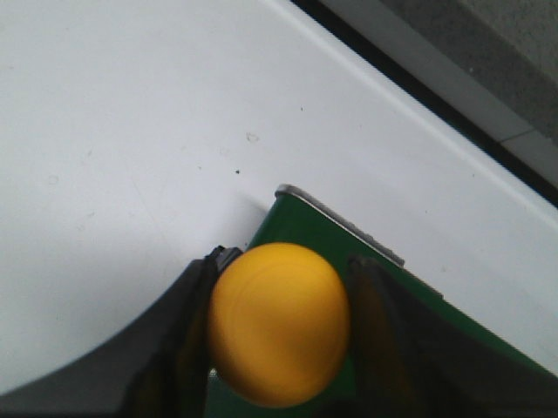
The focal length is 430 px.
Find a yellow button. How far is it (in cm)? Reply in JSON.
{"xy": [279, 324], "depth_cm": 10.4}
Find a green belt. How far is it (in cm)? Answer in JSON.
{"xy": [301, 223], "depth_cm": 23.1}
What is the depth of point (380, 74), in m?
0.356
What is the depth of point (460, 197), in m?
0.360
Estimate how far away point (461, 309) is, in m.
0.333
